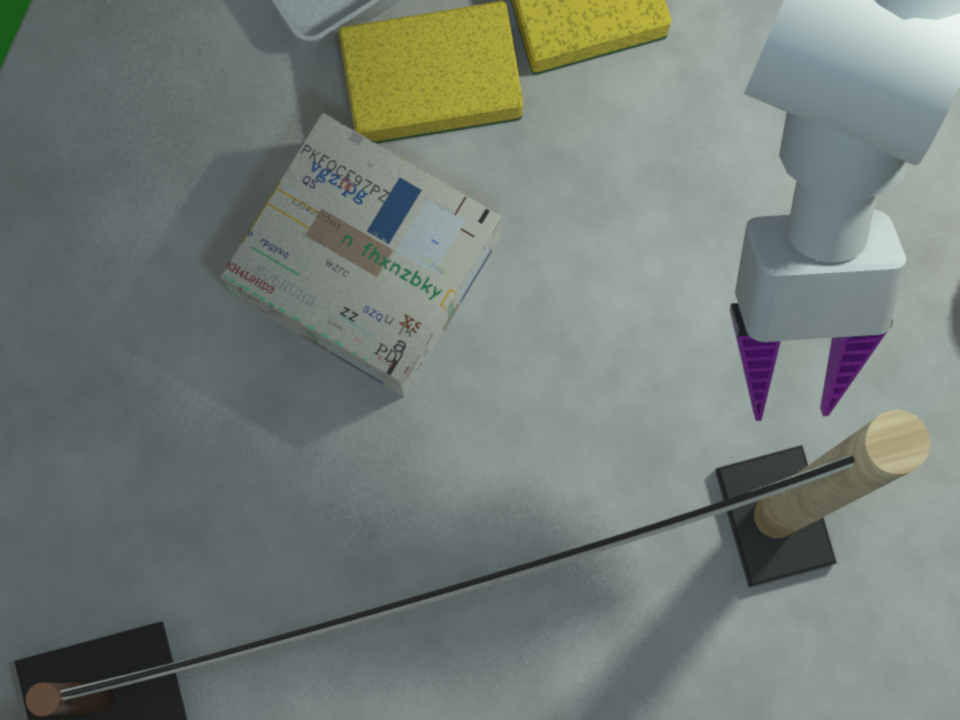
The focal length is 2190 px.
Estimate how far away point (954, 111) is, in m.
1.48
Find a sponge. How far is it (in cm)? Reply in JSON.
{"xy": [432, 73], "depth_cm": 145.0}
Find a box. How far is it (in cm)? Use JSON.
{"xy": [363, 254], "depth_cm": 139.9}
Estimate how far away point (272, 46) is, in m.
1.49
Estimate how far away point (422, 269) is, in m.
1.40
